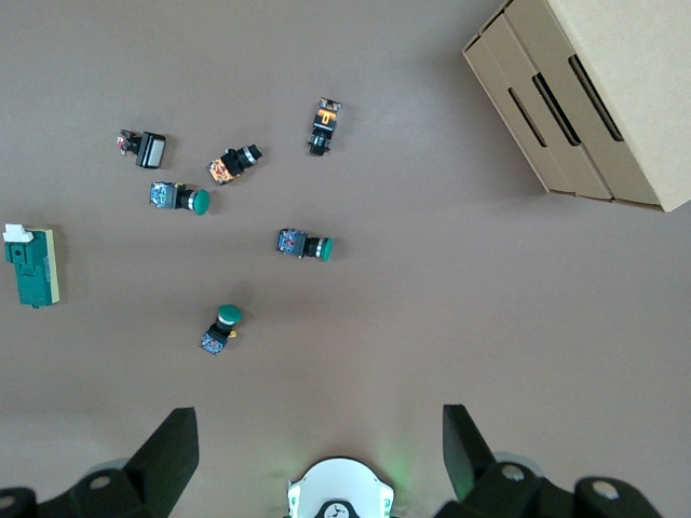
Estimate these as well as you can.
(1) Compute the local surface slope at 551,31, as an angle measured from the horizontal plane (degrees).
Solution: 90
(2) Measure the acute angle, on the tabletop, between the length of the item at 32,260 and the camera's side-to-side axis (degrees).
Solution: 88
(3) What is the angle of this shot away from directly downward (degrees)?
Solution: 13
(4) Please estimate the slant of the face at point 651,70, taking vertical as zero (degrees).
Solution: 90
